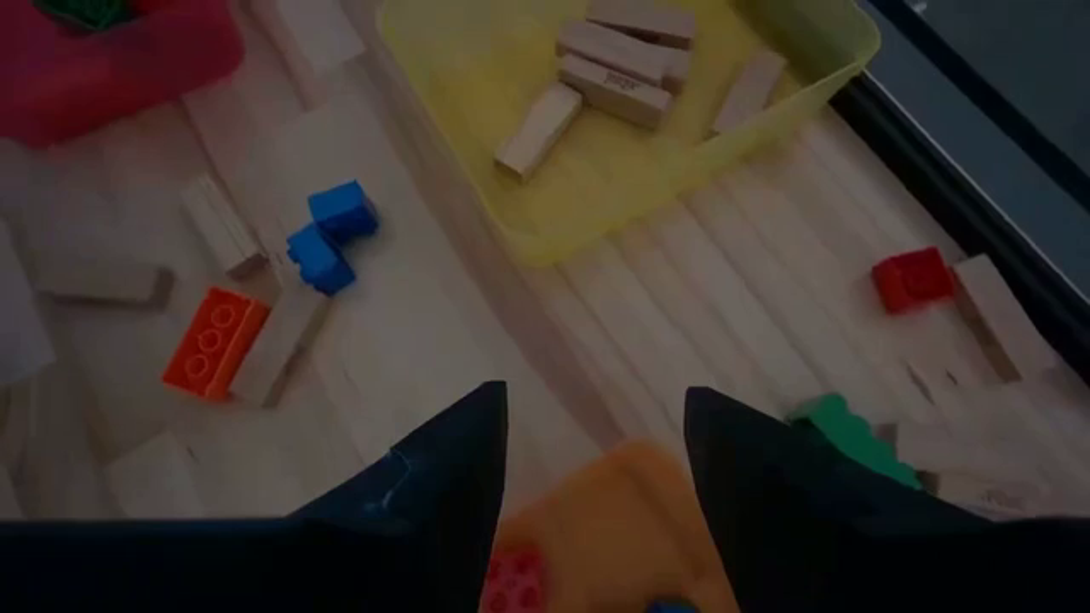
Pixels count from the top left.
Based on the image, is the blue brick located at 343,210 more than 0.08 metres across?
[A] Yes
[B] No
B

To reach the plain wooden block located at 557,104 in this image, which way should the blue brick located at 343,210 go vertically?
[A] down
[B] up
B

Measured against the blue brick located at 343,210, does the plain wooden block located at 557,104 sit left or right in the frame?
[A] left
[B] right
B

